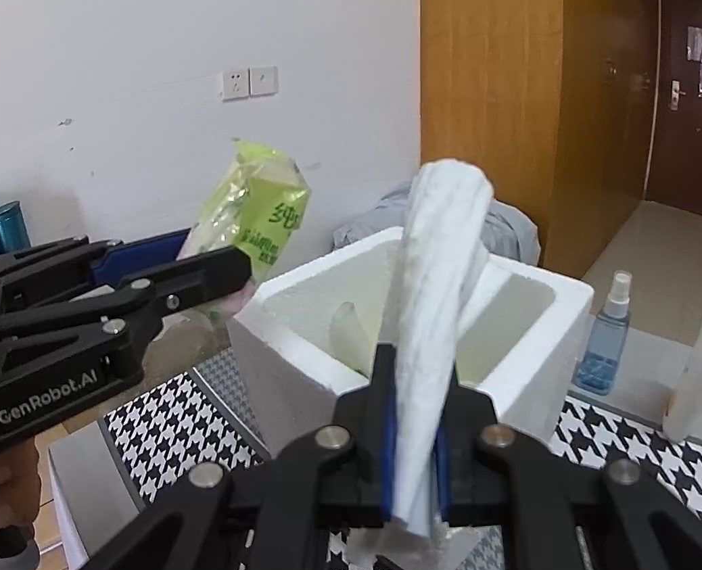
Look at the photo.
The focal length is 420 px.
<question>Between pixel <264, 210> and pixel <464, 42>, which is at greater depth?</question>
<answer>I'd go with pixel <464, 42>.</answer>
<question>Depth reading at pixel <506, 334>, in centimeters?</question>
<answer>About 28.8 centimetres from the camera.</answer>
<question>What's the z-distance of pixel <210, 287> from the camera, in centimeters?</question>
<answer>About 15.1 centimetres from the camera.</answer>
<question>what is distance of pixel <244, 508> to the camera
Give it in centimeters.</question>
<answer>Roughly 6.8 centimetres from the viewpoint.</answer>
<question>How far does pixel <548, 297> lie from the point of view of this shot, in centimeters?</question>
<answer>About 24.9 centimetres from the camera.</answer>
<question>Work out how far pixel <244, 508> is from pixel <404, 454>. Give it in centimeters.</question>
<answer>That's roughly 3.6 centimetres.</answer>
